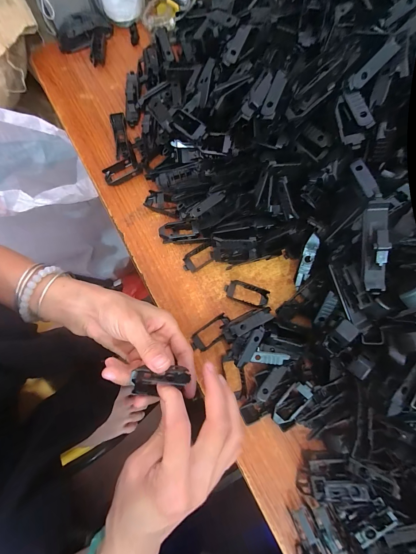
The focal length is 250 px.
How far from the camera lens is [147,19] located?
1.222 ft

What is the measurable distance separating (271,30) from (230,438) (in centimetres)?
37.0

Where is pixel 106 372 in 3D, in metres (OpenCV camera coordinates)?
(-0.088, 0.082, 0.219)

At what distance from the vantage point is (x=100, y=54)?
1.189 feet

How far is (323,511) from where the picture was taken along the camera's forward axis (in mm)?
245

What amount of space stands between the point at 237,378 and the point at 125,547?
15.4 cm

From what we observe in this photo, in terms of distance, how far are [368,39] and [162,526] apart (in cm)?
41.0

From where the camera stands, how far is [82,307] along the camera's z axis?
0.819ft

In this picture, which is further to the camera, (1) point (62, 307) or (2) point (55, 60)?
(2) point (55, 60)

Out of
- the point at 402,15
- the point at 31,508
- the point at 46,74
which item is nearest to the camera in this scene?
the point at 31,508

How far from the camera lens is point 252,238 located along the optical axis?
0.266m

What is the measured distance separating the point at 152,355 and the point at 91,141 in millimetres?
298

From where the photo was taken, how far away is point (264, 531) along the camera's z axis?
51.5 centimetres

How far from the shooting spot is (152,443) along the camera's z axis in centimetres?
19.5

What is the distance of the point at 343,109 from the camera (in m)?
0.230

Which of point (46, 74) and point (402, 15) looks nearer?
point (402, 15)

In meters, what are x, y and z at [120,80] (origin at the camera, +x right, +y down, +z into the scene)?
(-0.125, -0.281, 0.359)

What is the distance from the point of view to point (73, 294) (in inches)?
10.01

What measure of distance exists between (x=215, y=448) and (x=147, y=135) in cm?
35.1

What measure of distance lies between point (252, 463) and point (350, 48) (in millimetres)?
405

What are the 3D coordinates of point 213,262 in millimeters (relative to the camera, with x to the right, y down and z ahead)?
(7, -18, 304)

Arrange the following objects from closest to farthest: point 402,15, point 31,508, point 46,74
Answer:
point 31,508, point 402,15, point 46,74

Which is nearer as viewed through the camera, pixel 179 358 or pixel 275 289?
pixel 179 358
